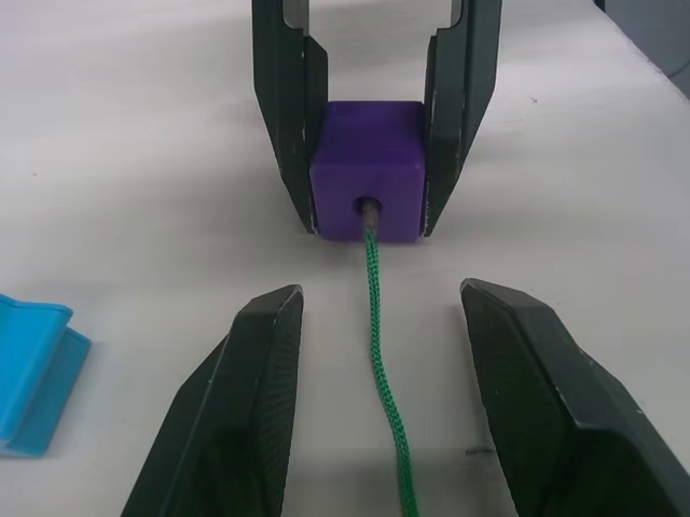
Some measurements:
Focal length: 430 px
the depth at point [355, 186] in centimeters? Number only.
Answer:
10.3
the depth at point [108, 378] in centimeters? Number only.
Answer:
10.5
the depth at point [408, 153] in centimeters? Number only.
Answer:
9.9
